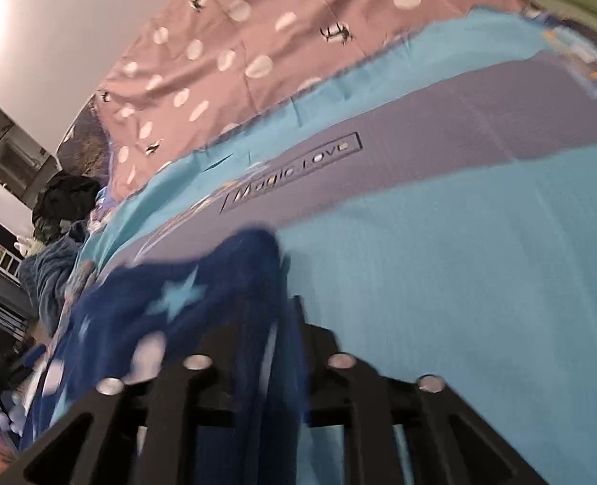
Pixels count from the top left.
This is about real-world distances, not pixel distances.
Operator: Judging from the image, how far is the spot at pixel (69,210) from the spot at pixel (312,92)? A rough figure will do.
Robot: 115 centimeters
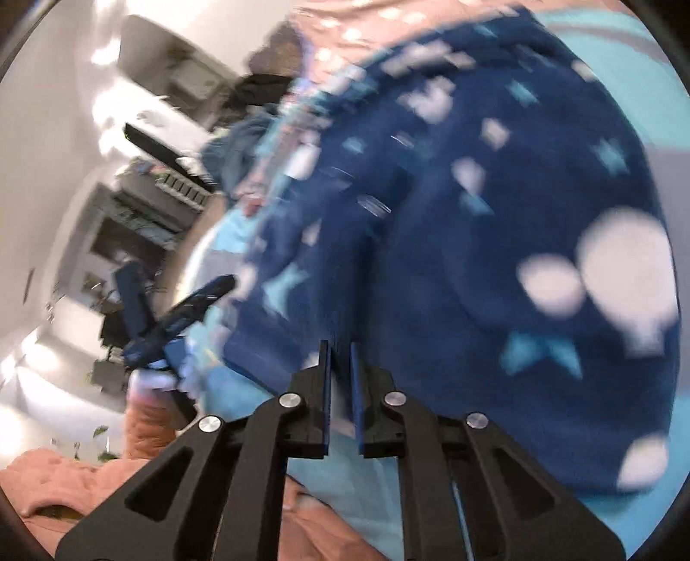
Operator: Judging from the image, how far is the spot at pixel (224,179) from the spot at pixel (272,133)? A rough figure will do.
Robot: 28 centimeters
